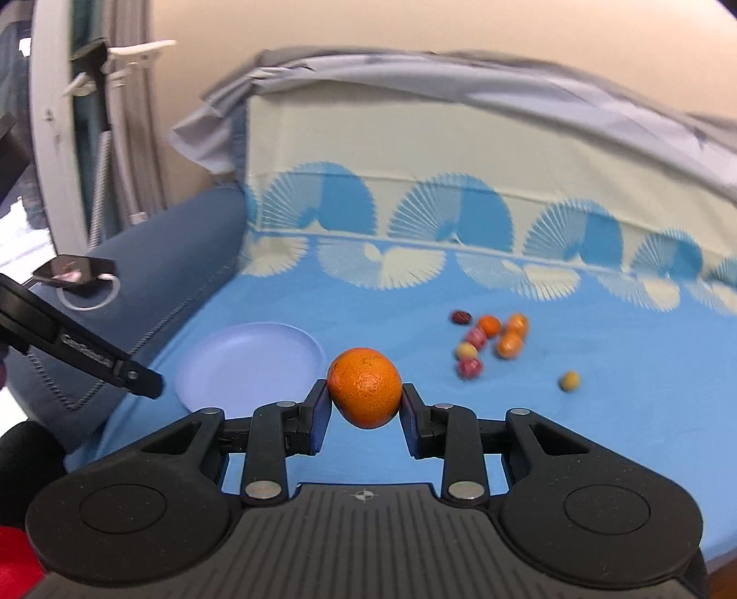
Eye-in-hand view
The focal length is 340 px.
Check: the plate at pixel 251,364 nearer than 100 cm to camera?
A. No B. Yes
B.
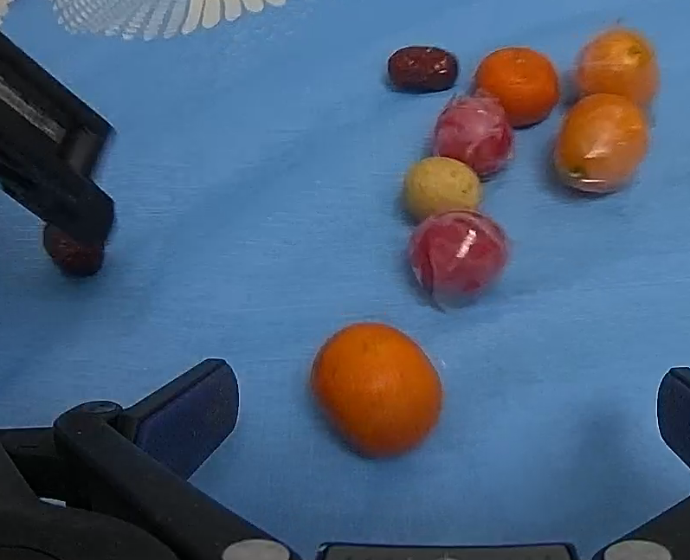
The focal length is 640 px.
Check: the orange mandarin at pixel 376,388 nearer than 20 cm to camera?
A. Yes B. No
A.
